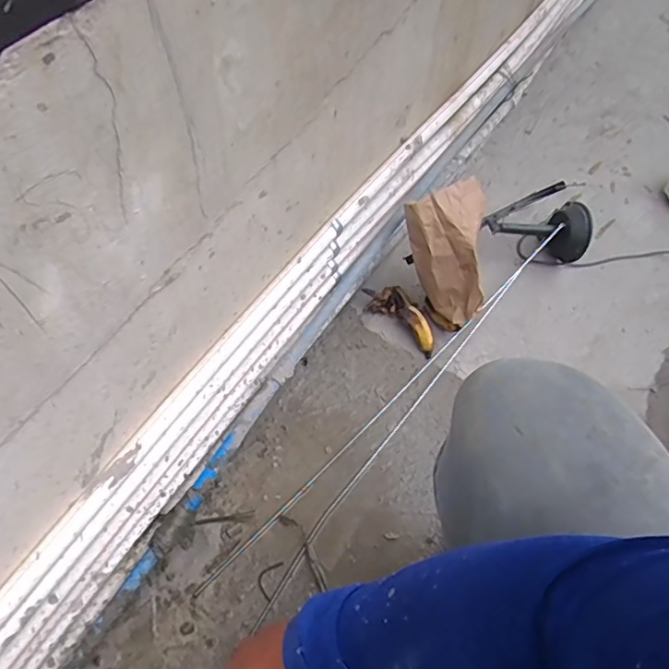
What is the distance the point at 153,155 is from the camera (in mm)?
439

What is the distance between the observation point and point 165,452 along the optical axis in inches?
26.63

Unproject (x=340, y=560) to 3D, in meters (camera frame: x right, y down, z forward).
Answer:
(0.010, 0.343, 0.833)

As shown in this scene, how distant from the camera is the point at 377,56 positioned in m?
0.702

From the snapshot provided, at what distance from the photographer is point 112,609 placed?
2.302ft

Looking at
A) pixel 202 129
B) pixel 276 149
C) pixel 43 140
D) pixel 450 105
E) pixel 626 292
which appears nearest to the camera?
pixel 43 140

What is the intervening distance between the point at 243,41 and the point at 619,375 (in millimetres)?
881

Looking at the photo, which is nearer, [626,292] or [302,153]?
[302,153]

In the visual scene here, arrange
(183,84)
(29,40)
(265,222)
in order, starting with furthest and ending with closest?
(265,222) > (183,84) > (29,40)

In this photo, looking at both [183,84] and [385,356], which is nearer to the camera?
[183,84]

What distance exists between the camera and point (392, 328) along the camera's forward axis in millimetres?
1049

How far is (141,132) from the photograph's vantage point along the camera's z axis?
0.413 meters

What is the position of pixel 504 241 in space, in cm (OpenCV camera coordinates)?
(35.7, -19.6, 115.8)

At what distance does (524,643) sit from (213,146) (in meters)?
0.458

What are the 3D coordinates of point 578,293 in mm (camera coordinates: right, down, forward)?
(496, -83, 1119)

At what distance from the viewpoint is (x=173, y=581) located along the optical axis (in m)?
0.810

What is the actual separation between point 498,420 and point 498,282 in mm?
656

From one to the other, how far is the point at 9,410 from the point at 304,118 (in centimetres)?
41.9

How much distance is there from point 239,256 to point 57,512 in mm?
342

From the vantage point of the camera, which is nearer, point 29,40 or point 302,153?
point 29,40

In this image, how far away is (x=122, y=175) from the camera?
0.423 m

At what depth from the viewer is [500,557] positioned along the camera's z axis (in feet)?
1.217

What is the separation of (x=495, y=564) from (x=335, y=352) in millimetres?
674
